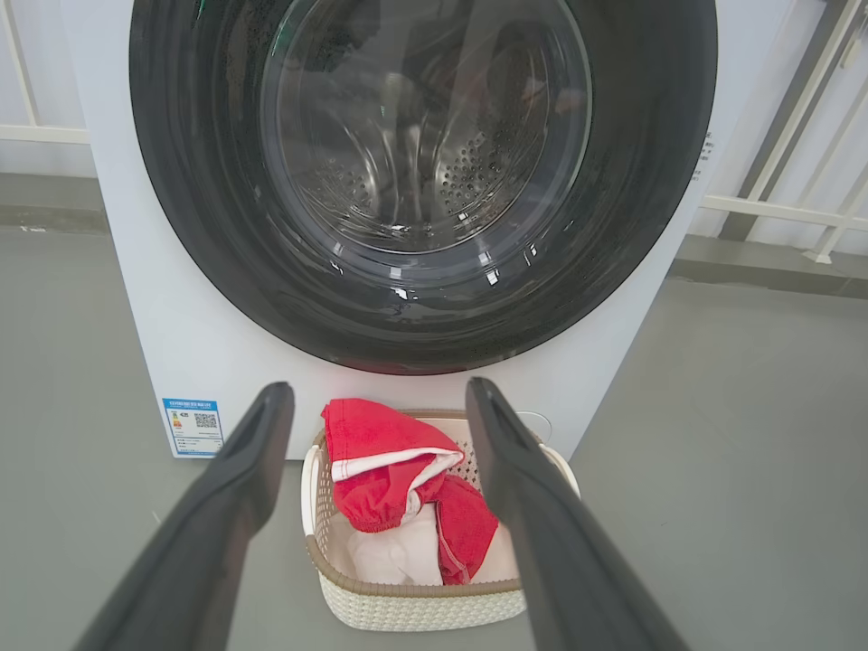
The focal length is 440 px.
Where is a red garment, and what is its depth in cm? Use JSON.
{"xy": [391, 453], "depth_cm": 50.5}
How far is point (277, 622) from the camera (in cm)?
47.5
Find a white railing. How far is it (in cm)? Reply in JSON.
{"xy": [794, 202], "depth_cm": 132.2}
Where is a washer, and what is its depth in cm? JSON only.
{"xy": [492, 125], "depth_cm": 42.4}
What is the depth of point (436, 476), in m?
0.516
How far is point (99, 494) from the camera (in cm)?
53.4
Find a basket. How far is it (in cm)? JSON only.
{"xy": [372, 611], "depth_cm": 47.3}
